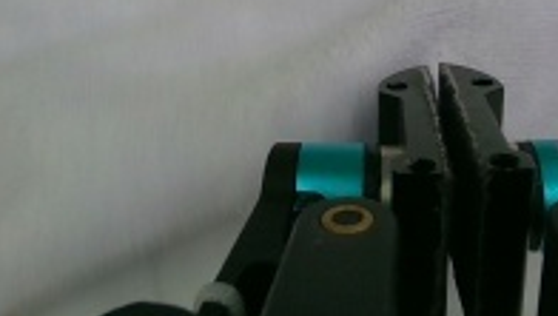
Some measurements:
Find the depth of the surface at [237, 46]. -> The camera is separated from the surface at [237, 46] by 135 mm.
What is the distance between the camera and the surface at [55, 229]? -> Looking through the camera, the surface at [55, 229] is about 124 mm away.
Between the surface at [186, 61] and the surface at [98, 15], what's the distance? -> The vector from the surface at [186, 61] to the surface at [98, 15] has a length of 30 mm.
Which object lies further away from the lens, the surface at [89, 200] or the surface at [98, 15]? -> Measured from the camera, the farther of the surface at [89, 200] and the surface at [98, 15] is the surface at [98, 15].
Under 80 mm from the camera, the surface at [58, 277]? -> No
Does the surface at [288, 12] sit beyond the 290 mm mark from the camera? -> No
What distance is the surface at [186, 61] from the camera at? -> Seen from the camera, the surface at [186, 61] lies at a depth of 135 mm.
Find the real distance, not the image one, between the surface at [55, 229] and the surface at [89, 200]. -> The distance separating the surface at [55, 229] and the surface at [89, 200] is roughly 8 mm.
